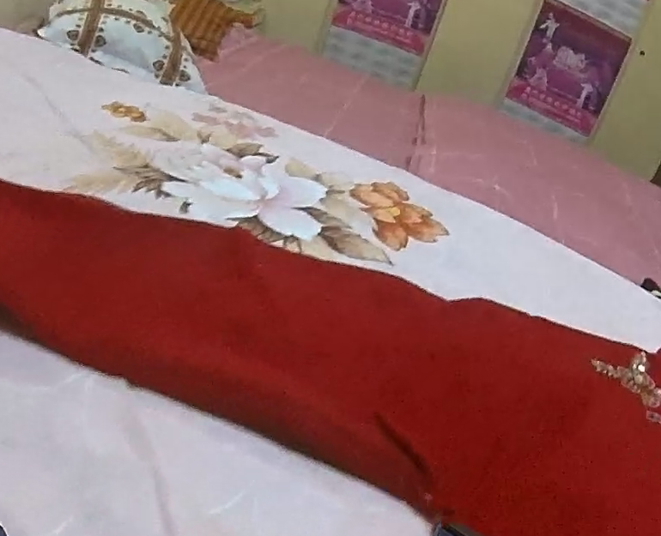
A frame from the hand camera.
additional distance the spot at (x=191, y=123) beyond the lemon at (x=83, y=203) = not in view
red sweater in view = yes
